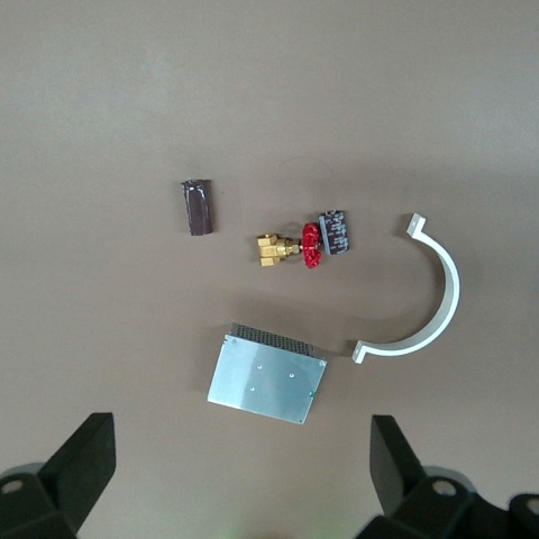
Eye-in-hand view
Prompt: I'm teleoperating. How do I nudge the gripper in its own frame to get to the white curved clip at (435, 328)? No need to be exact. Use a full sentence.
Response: In the tool frame, the offset from the fingertips to the white curved clip at (435, 328) is 22 cm right, 4 cm down and 38 cm forward.

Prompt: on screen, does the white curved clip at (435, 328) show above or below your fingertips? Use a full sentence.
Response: In the 2D image, the white curved clip at (435, 328) is above the fingertips.

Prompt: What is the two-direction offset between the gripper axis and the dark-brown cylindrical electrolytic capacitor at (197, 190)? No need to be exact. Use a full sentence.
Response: The alignment correction needed for the dark-brown cylindrical electrolytic capacitor at (197, 190) in the end effector's frame is 7 cm left and 13 cm up.

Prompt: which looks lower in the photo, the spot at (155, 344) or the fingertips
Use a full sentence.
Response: The fingertips are lower in the photo.

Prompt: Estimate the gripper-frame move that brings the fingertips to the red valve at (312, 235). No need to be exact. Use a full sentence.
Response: Using the gripper's own axes, the move from the fingertips to the red valve at (312, 235) is 6 cm right, 8 cm up and 34 cm forward.

